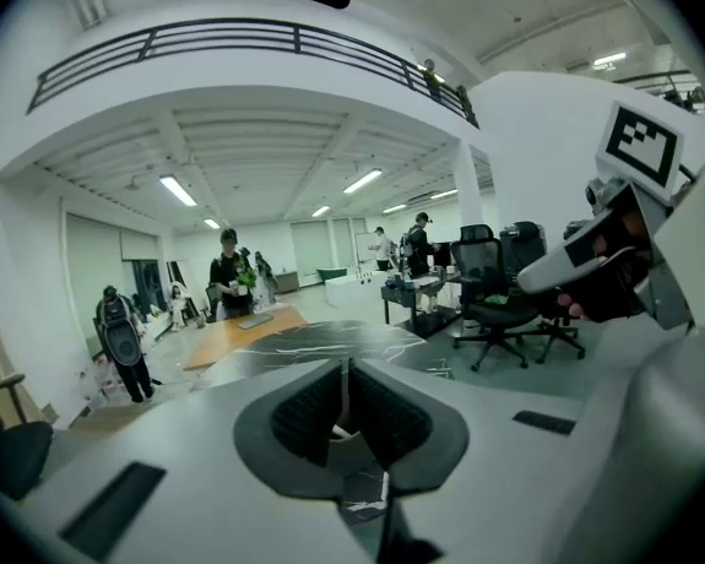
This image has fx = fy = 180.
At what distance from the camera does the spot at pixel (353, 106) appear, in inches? about 49.6 inches
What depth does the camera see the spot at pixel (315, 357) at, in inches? about 24.7 inches
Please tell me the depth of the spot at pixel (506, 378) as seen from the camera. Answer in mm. about 1090 millimetres
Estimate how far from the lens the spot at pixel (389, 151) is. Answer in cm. about 265.0 centimetres
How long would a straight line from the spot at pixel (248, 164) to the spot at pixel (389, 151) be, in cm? about 229.5 centimetres
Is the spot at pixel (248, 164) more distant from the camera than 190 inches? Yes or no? no
